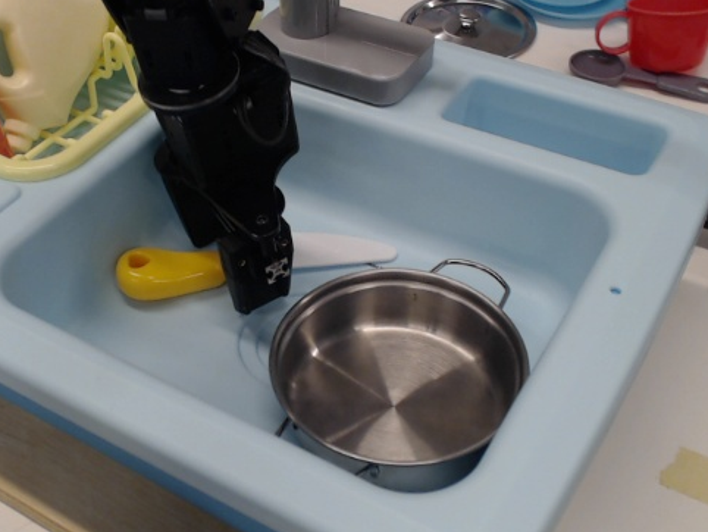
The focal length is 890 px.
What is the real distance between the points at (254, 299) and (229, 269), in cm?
3.3
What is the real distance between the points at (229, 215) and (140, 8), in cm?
8.5
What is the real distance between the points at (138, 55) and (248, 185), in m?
0.068
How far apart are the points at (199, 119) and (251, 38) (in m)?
0.041
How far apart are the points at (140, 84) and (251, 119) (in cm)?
4.5
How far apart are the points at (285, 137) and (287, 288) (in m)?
0.070
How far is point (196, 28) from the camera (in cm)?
30.7
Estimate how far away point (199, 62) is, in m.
0.317
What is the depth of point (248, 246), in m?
0.357
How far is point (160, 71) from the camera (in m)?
0.325
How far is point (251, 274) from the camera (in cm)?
37.0
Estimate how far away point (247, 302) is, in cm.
38.5
